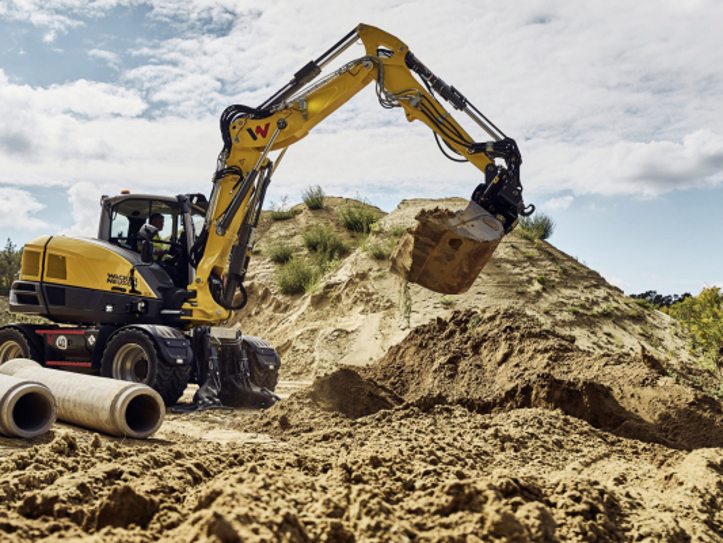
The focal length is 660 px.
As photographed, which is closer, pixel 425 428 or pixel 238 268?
pixel 425 428

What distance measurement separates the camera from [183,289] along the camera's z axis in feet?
31.4

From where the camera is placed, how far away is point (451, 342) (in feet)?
32.1

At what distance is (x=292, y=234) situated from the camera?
2259 centimetres

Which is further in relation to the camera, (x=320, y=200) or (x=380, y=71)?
(x=320, y=200)

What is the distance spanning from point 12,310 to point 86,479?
7073 millimetres

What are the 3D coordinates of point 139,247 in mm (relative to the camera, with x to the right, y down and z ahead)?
(-3341, -358, 9704)

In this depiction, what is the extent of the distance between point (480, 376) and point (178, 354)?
3.88m

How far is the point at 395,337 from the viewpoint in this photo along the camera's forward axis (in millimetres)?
14499

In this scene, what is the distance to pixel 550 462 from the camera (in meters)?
5.53

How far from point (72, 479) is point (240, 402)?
5502 millimetres

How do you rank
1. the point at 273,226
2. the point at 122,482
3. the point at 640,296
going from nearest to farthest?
the point at 122,482 < the point at 640,296 < the point at 273,226

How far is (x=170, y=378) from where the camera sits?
26.7ft

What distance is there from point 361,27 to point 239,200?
2945mm

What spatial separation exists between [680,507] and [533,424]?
201 centimetres

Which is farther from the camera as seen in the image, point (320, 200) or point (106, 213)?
point (320, 200)

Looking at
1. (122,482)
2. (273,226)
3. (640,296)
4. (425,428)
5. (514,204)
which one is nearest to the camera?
(122,482)

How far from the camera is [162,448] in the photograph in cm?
502

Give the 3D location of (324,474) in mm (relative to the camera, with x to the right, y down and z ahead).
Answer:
(-228, 1238, 4052)

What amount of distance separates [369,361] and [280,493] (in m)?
10.8

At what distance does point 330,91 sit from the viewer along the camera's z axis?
9352mm

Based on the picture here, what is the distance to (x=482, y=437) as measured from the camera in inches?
233

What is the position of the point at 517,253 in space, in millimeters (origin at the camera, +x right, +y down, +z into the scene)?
(4021, -478, 17775)
